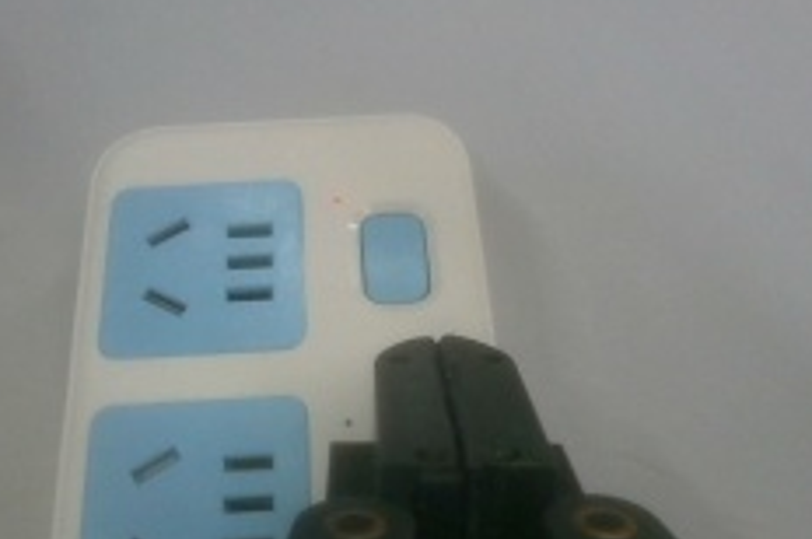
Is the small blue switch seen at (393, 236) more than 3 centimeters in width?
Nope
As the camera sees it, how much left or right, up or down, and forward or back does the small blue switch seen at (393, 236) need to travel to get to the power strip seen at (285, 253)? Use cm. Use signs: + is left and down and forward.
[+2, +0, +0]
